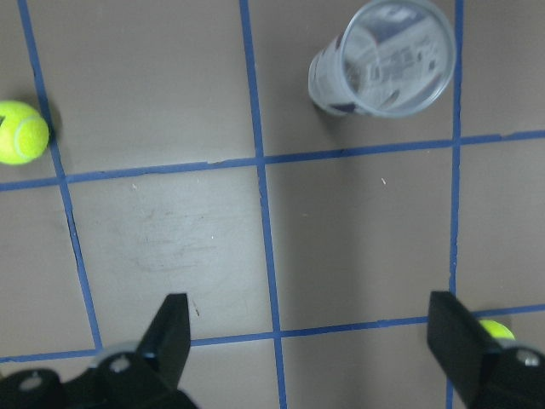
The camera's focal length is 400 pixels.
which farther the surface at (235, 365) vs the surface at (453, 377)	The surface at (235, 365).
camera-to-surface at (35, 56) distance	442 millimetres.
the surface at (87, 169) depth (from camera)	477 millimetres.
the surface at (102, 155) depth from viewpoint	473 millimetres.
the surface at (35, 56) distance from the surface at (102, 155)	127 millimetres.
